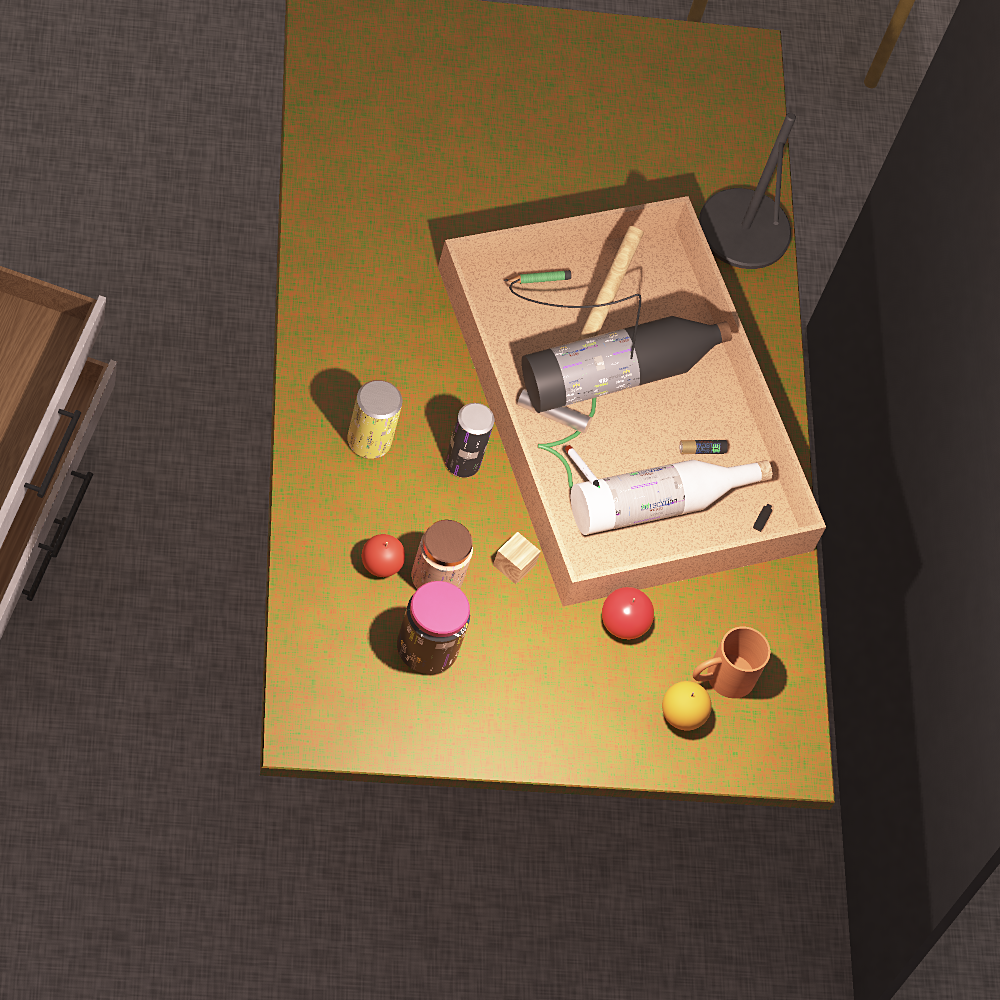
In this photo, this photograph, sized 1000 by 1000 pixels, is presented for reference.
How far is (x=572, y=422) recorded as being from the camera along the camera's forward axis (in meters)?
4.439

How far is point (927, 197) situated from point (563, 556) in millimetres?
1106

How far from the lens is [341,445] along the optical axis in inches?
172.96

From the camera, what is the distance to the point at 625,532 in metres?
4.397

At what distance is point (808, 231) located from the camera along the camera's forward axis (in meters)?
5.840

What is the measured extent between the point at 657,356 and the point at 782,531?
316mm

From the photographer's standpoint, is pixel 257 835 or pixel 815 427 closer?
pixel 257 835

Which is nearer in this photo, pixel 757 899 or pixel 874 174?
pixel 757 899

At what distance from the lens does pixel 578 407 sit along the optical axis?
4491mm

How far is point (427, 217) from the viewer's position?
461.9cm

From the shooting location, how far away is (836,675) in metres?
5.324

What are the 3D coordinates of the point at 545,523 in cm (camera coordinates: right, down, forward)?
(6.6, 3.4, 432.1)

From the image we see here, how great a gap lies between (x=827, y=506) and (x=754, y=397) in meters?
0.995

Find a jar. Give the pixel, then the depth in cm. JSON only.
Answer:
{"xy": [433, 627], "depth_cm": 412.5}

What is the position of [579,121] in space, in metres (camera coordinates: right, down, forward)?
(0.127, -0.603, 4.760)

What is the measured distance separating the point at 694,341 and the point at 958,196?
0.648m

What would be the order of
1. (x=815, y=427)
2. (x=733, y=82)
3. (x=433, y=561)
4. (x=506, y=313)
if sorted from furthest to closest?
(x=815, y=427) → (x=733, y=82) → (x=506, y=313) → (x=433, y=561)

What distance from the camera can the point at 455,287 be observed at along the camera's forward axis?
14.798ft
